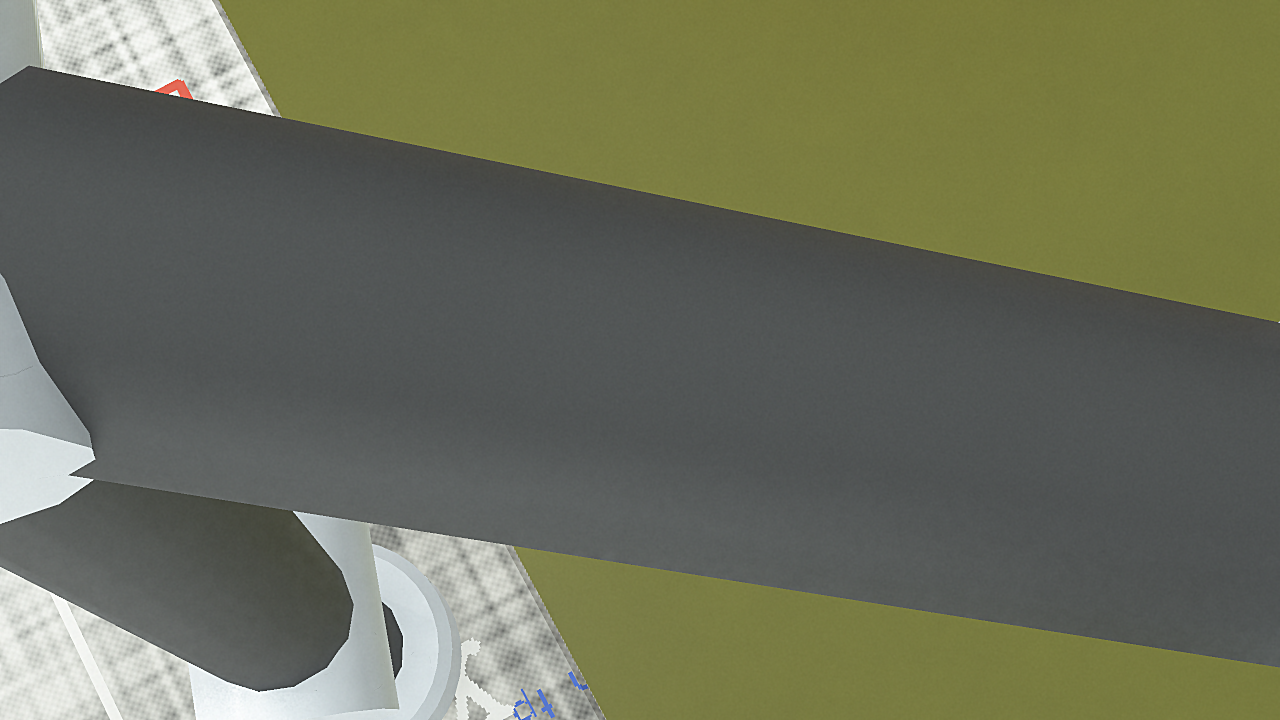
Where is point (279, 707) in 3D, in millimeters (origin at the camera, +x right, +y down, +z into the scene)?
(-97, 93, 527)

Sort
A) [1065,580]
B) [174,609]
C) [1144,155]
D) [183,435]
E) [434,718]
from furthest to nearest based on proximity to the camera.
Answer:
[1144,155]
[434,718]
[174,609]
[1065,580]
[183,435]

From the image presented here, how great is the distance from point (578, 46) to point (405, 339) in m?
1.443

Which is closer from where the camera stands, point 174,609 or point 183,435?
point 183,435

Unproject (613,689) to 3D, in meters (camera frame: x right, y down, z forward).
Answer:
(-0.020, 0.251, 1.498)

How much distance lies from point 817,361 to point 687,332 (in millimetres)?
15

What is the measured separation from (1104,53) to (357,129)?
2.019ft

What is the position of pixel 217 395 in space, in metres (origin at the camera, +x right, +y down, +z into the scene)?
(-0.043, 0.004, 0.201)

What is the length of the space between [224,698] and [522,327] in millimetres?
353

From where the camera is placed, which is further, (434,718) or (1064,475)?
(434,718)

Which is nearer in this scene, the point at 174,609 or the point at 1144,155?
the point at 174,609

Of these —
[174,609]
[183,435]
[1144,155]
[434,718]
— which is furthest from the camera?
[1144,155]

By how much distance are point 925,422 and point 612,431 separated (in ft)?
0.116

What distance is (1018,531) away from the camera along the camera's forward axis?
0.222 meters

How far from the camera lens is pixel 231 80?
730 mm

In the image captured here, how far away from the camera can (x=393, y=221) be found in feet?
0.678

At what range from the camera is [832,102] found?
1605 millimetres

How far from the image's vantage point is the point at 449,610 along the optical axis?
2.195ft

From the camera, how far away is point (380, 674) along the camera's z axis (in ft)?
1.789

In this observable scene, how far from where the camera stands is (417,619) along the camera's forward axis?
0.646m

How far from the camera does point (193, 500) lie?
32.6cm

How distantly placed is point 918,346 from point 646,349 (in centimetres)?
3.2

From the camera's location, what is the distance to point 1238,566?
0.229 m
